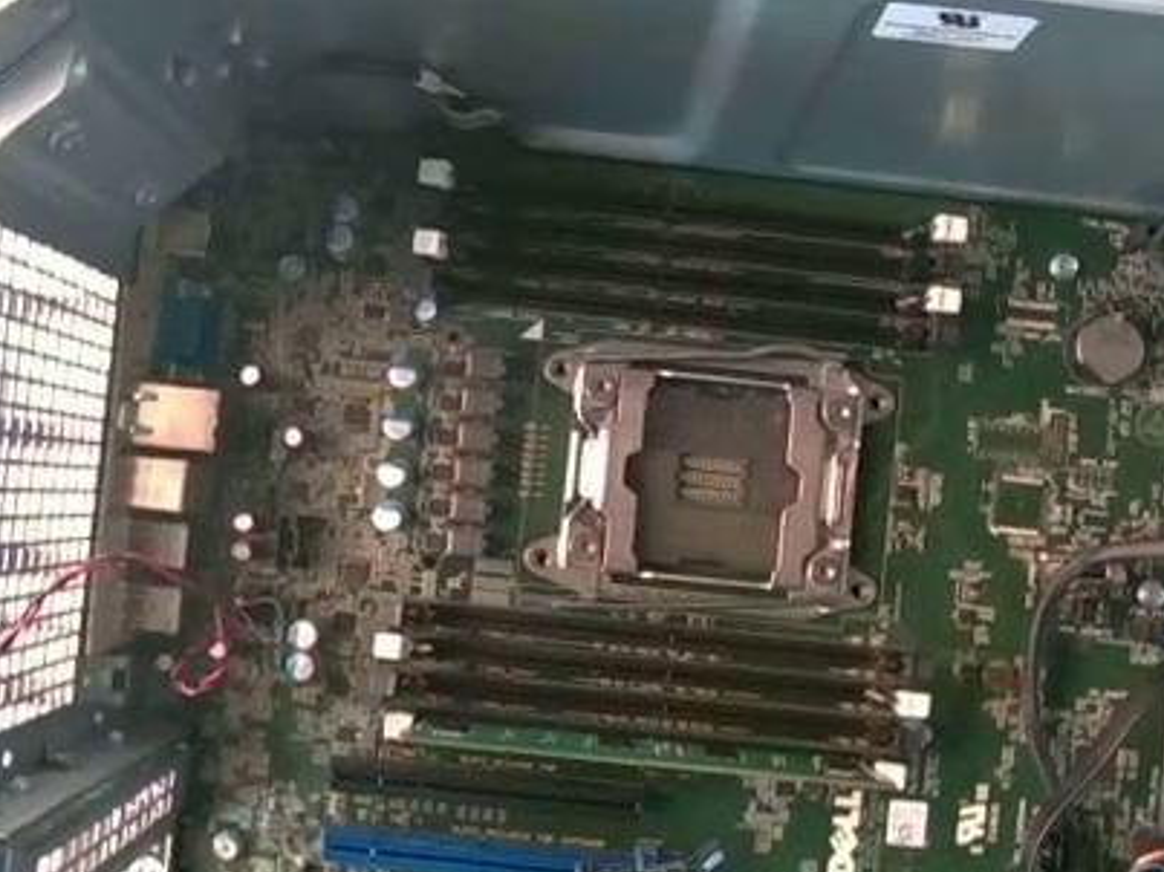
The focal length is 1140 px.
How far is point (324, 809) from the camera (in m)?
0.334
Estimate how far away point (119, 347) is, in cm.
30.2
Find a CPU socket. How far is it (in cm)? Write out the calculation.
Position in the image: (709, 463)
Endpoints: (702, 593), (713, 354)
Apparent size = √((713 - 702)² + (593 - 354)²) = 239 px
Actual size ≈ 7.0 cm
Depth = focal length · actual size / apparent size = 1140 · 7.0 / 239 = 33.4 cm
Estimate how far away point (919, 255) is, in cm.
33.3
